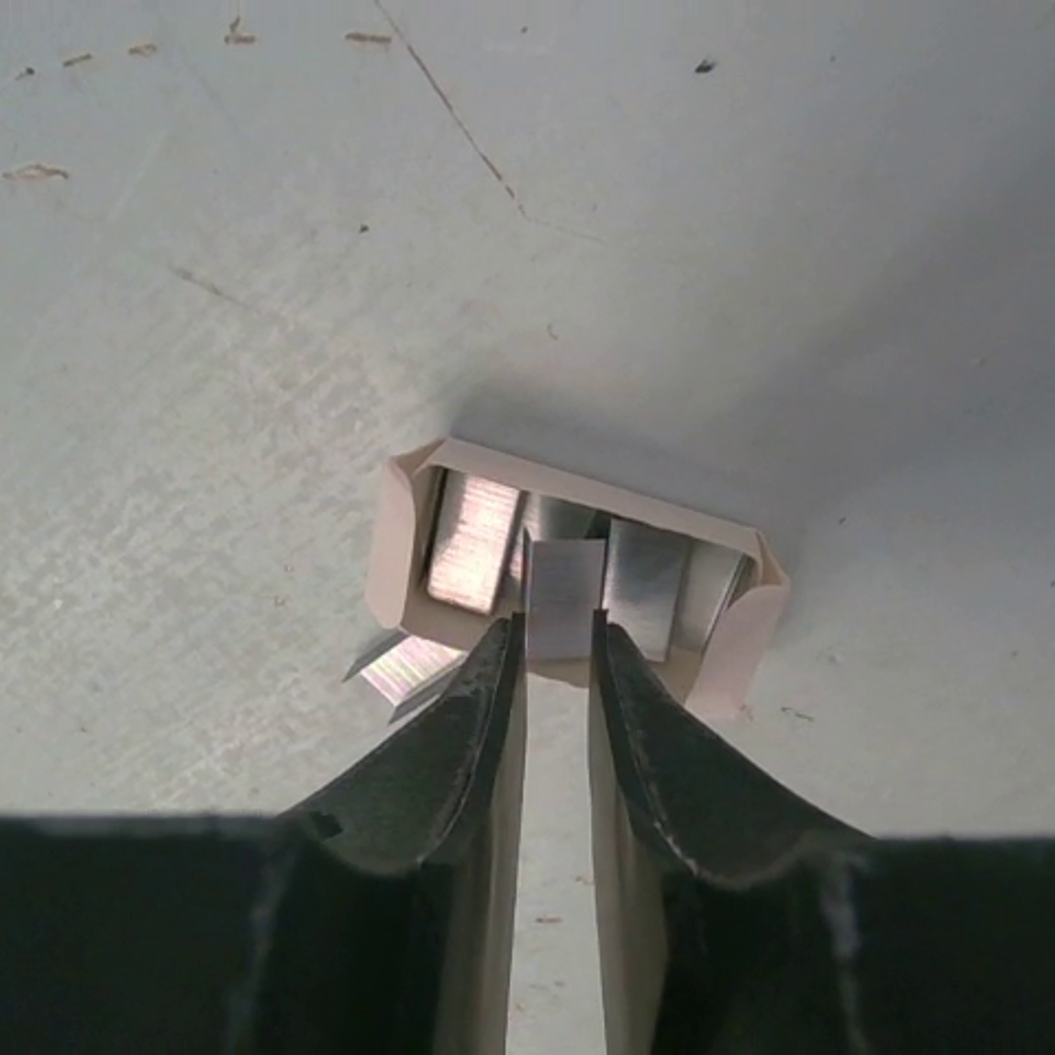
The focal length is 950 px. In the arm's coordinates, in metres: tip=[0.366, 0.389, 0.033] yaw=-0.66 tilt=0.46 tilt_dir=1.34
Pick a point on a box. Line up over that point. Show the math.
Box: pixel (704, 675)
Going straight down, the gripper lands at: (577, 577)
Error right in the picture ≈ 0.023 m
Error up in the picture ≈ -0.012 m
Picture right, in the arm's axes = (cos(yaw), sin(yaw)) = (cos(-0.66), sin(-0.66)) = (0.790, -0.613)
Picture up, in the arm's axes = (-sin(yaw), cos(yaw)) = (0.613, 0.790)
Move = error right · picture right + error up · picture up = 0.023 · (0.790, -0.613) + (-0.012) · (0.613, 0.790) = (0.011, -0.024) m
Target = tip + move = (0.366, 0.389) + (0.011, -0.024) = (0.377, 0.365) m
Distance to move = √(0.011² + (-0.024)²) = 0.026 m
Lined up before moving (within 0.02 m)? 0.026 ≥ 0.02, so no
